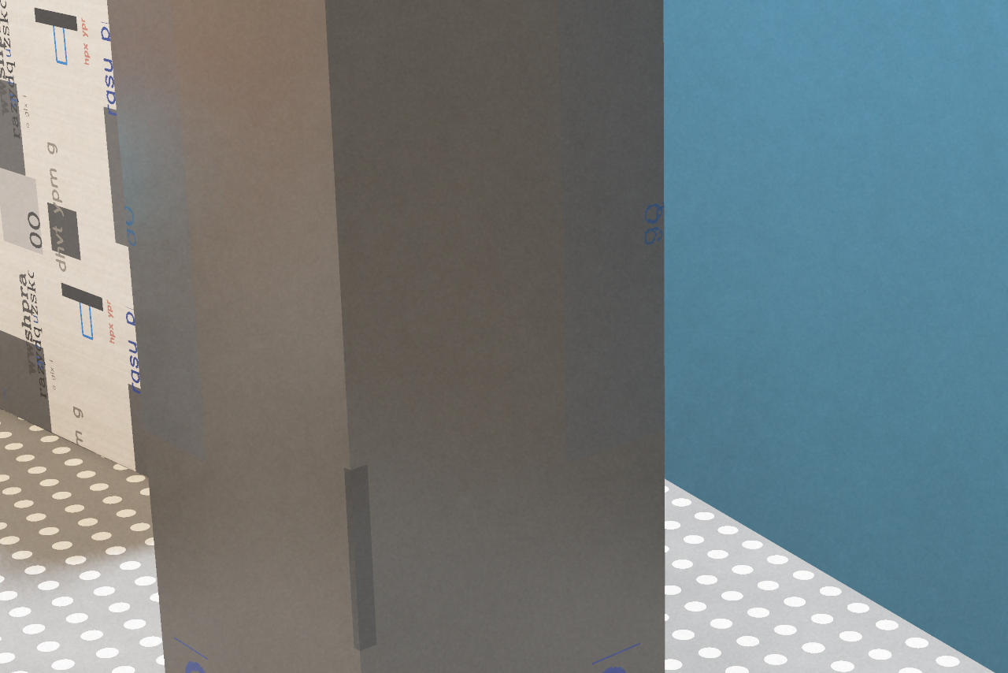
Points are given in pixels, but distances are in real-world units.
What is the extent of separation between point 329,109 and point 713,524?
24.4cm

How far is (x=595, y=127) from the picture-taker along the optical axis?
0.376m

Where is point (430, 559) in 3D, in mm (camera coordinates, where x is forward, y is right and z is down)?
(375, -13, 39)

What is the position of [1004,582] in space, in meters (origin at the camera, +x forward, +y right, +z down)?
(0.701, 0.162, 0.080)

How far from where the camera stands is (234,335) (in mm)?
378

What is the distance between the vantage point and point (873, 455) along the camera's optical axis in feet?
2.461

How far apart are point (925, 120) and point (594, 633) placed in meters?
0.334

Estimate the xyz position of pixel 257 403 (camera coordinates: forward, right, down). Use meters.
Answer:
(0.377, -0.043, 0.012)

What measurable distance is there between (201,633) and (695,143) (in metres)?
0.438

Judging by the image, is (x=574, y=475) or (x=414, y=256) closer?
(x=414, y=256)

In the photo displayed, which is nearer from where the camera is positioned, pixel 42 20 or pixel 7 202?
pixel 42 20

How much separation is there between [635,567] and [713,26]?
0.411 m

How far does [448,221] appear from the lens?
360mm

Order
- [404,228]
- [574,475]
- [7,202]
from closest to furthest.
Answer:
[404,228]
[574,475]
[7,202]

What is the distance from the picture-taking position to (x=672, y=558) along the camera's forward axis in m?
0.535

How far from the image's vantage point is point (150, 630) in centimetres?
50.5

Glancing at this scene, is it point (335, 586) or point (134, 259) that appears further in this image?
point (134, 259)

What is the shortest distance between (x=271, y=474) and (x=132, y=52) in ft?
0.258

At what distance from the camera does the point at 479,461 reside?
37.7 centimetres

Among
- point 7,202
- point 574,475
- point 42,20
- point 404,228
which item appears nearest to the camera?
point 404,228

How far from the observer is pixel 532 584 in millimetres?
393

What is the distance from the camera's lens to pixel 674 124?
822 millimetres
